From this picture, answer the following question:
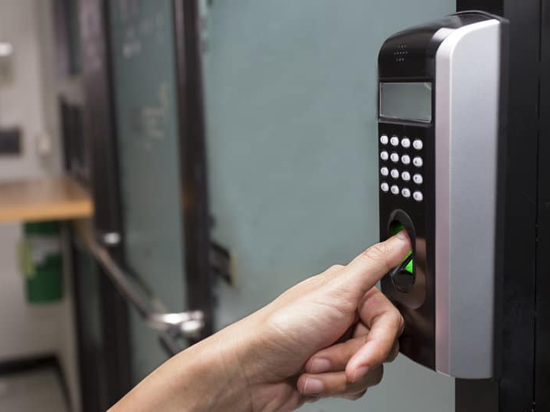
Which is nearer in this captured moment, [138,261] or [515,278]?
[515,278]

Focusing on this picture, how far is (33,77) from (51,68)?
0.80 ft

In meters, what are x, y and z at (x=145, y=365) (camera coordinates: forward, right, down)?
(1.86, -0.33, 0.41)

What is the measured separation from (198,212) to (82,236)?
140cm

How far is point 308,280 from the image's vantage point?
607 millimetres

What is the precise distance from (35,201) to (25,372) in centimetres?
134

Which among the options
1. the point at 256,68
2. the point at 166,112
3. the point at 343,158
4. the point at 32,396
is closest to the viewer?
the point at 343,158

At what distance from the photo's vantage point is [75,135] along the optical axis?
2.74 metres

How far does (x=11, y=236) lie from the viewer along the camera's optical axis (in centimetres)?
330

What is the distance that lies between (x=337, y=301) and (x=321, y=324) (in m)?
0.02

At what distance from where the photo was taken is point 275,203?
0.93 meters

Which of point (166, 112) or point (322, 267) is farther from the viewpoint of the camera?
point (166, 112)

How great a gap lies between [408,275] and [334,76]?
0.96ft

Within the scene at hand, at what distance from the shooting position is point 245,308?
3.60 feet

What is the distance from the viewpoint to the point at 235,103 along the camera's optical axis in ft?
3.45

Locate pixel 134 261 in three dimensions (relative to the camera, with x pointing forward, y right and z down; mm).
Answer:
(1909, -369, 147)

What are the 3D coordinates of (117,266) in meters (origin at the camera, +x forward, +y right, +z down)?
(1.93, -0.42, 0.16)

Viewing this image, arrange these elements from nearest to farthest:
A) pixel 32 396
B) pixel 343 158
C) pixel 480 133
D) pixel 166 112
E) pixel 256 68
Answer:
pixel 480 133, pixel 343 158, pixel 256 68, pixel 166 112, pixel 32 396

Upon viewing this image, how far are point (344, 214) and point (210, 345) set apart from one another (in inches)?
8.4

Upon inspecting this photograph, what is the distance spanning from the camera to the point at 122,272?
185 cm

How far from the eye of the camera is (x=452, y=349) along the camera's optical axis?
0.48 metres

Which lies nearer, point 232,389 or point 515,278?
point 515,278

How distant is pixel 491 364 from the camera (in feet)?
1.58
